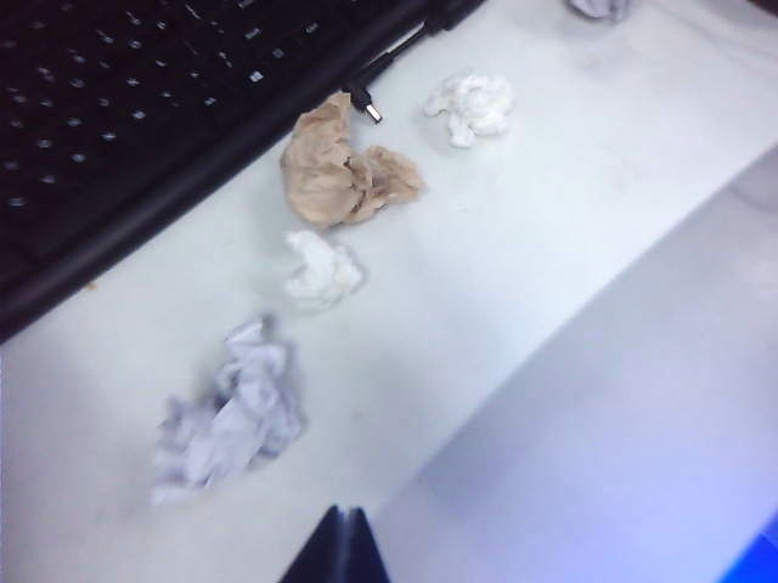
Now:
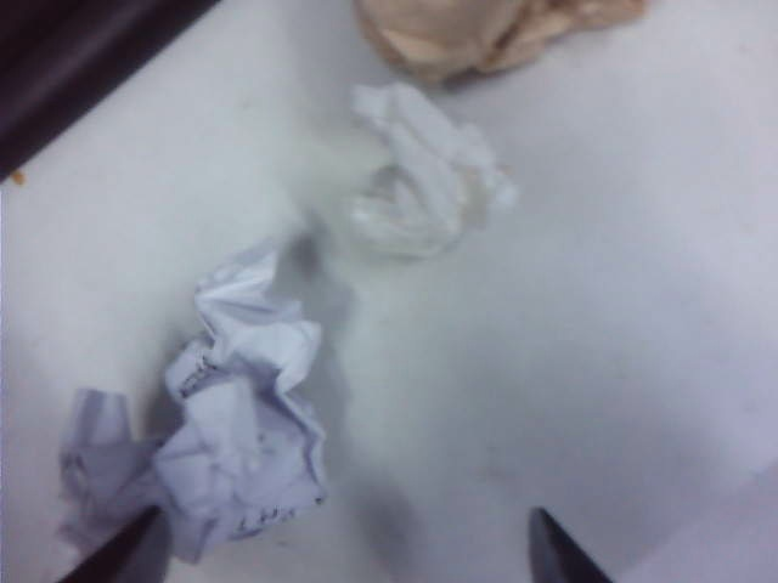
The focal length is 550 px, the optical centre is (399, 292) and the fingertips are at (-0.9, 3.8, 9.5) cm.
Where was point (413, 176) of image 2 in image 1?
[313, 269]
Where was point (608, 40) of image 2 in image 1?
[406, 208]
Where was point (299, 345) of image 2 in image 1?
[278, 356]
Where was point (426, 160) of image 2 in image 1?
[318, 262]
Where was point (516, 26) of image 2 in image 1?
[359, 204]
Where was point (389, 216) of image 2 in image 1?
[302, 286]
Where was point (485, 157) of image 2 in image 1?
[346, 260]
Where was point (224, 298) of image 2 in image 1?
[239, 340]
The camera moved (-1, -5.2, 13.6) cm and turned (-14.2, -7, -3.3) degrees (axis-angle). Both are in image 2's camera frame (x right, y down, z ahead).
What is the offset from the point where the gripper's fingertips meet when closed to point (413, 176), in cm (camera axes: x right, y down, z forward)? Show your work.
In image 1: (313, 269)
Lens distortion: small
Corrected for the turn = (313, 269) rotated by (14.2, 7, 3.3) degrees = (385, 126)
Shift in y = 126 - 176 = -50 px
Pixels from centre = 126 - 292 = -166 px
Depth = (focal length * move down - pixels from centre * move ahead) / shift = (550 * (-5.2) - (-166) * 13.6) / (-50) = (-2860 - (-2257.6)) / (-50) = -602.4 / (-50) = 12.0 cm
Right of the camera = (x - centre x) * depth / focal length = (413 - 399) * 12.0 / 550 = 0.3 cm
Down from the camera = (y - centre y) * depth / focal length = (176 - 292) * 12.0 / 550 = -2.5 cm
From the fingertips = (right, down, depth) - fingertips = (0.3, -2.5, 12.0) - (-0.9, 3.8, 9.5) = (1.2, -6.3, 2.5) cm
Between the fingers? no
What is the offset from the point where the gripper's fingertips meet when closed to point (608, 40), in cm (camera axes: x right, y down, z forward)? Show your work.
In image 1: (406, 208)
Lens distortion: small
Corrected for the turn = (406, 208) rotated by (14.2, 7, 3.3) degrees = (486, 61)
Shift in x = 486 - 608 = -122 px
Pixels from centre = 486 - 399 = 87 px
Depth = (focal length * move right - pixels from centre * move ahead) / shift = (550 * (-1) - 87 * 13.6) / (-122) = (-550 - 1183.2) / (-122) = -1733.2 / (-122) = 14.2 cm
Right of the camera = (x - centre x) * depth / focal length = (608 - 399) * 14.2 / 550 = 5.4 cm
Down from the camera = (y - centre y) * depth / focal length = (40 - 292) * 14.2 / 550 = -6.5 cm
From the fingertips = (right, down, depth) - fingertips = (5.4, -6.5, 14.2) - (-0.9, 3.8, 9.5) = (6.3, -10.3, 4.7) cm
Between the fingers? no
